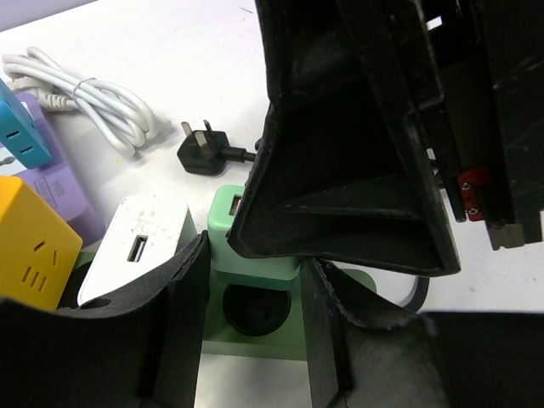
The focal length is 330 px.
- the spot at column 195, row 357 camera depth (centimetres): 12
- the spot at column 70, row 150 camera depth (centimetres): 29
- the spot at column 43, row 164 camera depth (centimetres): 23
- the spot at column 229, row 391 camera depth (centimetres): 18
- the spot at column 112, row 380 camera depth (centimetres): 6
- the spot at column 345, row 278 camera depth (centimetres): 10
